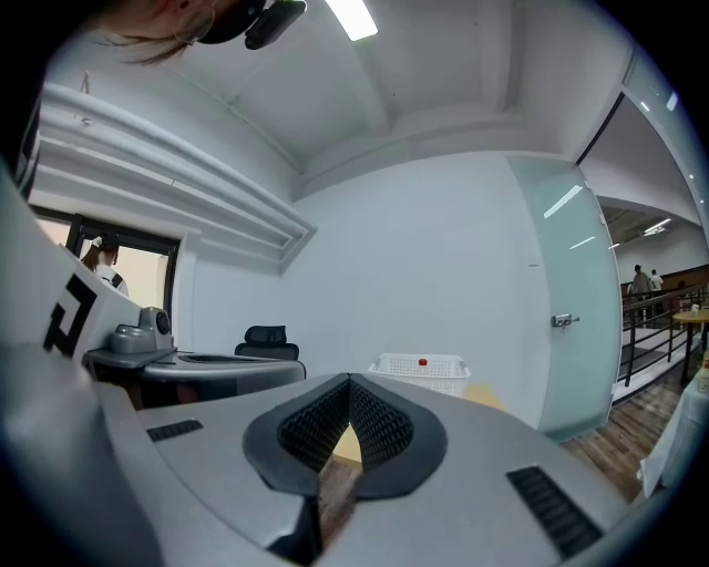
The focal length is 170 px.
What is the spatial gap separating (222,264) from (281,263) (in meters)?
0.637

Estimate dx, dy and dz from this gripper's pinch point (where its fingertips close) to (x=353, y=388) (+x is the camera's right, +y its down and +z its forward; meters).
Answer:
(0.008, 0.010, -0.010)

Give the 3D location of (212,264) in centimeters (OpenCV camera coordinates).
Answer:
(-119.8, -20.8, 118.3)

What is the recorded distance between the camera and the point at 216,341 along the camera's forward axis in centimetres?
119.3

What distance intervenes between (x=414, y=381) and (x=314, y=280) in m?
1.284

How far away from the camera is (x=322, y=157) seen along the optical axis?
1841 mm

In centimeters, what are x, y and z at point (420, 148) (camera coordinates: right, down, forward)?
(71.5, -147.1, 139.8)

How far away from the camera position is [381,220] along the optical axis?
1.365 meters

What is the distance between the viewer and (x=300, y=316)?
161.0 cm

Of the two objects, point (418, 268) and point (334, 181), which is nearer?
point (418, 268)

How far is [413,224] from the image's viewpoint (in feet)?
4.122

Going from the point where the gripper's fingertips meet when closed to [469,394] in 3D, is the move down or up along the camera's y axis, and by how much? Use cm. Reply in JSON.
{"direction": "down", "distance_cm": 50.8}

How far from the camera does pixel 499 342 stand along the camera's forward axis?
936 mm

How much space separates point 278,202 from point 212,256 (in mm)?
747

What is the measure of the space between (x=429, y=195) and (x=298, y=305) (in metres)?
1.560

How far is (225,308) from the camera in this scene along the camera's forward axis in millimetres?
1284

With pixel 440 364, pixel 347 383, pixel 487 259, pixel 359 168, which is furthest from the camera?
pixel 359 168

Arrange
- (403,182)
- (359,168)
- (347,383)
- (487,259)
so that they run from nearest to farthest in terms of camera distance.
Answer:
(347,383)
(487,259)
(403,182)
(359,168)

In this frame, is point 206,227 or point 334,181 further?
point 334,181

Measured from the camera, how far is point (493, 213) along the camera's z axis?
1008 millimetres

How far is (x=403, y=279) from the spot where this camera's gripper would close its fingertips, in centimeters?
122.4

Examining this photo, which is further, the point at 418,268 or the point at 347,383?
the point at 418,268

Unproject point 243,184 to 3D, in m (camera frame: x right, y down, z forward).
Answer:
(-0.722, -0.689, 0.891)

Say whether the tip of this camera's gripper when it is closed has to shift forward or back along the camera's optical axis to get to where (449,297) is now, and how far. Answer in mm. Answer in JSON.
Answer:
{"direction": "forward", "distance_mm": 1008}

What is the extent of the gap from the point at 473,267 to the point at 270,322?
75.95 inches

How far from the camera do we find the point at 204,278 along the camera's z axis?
1129mm

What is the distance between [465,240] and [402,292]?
0.626m
